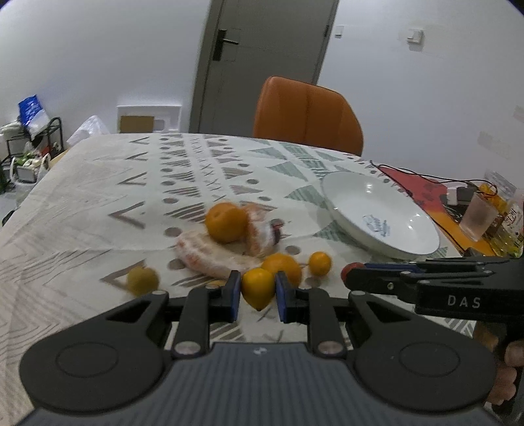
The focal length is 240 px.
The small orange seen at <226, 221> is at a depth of 23cm.
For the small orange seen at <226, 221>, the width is 4cm.
